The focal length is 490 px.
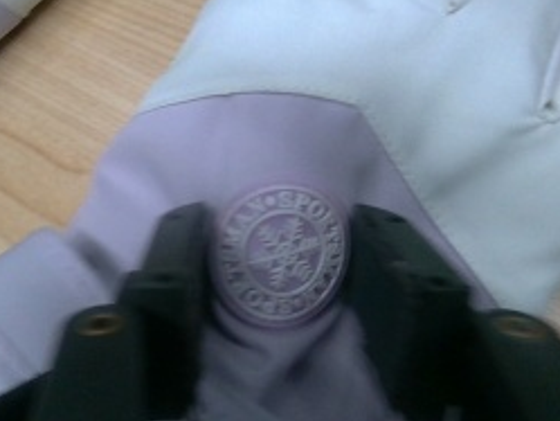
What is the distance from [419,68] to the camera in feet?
0.36

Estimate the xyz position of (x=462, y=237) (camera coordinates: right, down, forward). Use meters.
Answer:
(0.036, 0.006, 0.102)

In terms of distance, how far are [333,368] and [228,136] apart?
0.05 m

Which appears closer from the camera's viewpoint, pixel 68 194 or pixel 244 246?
pixel 244 246

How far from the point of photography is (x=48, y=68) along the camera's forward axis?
0.16 meters

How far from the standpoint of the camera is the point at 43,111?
0.488 feet

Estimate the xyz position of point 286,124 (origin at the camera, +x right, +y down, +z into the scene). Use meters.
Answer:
(0.001, -0.017, 0.099)

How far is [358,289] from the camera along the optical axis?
3.64 inches

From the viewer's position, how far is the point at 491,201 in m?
0.10

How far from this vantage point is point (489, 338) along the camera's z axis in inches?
2.71

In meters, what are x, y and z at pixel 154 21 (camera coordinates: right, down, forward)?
(-0.043, -0.064, 0.163)

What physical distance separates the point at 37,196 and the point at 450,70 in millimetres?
113

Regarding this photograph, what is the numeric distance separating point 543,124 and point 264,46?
58 mm

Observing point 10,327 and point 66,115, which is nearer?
point 10,327

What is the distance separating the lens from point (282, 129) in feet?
0.32

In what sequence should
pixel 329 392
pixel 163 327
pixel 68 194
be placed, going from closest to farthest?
pixel 163 327
pixel 329 392
pixel 68 194

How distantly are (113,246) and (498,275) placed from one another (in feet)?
0.26

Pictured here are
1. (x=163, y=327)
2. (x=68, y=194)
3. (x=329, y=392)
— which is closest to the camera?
(x=163, y=327)

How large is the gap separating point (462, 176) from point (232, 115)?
48mm

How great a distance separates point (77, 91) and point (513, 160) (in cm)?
12.5

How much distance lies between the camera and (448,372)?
3.00 inches

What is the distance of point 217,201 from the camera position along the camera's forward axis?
9.8cm

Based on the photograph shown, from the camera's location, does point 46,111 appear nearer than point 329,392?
No
